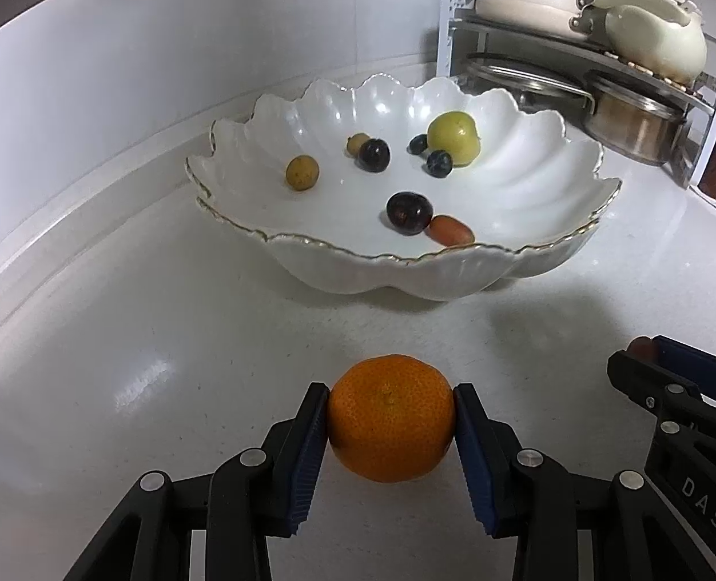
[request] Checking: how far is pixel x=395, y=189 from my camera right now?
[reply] 10.4 in
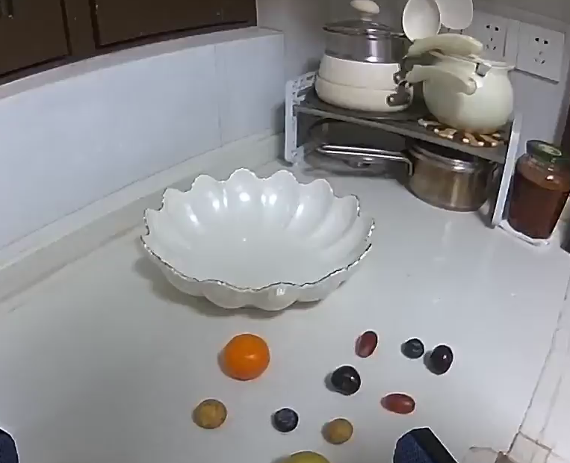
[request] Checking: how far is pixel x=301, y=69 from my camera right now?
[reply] 35.2 in
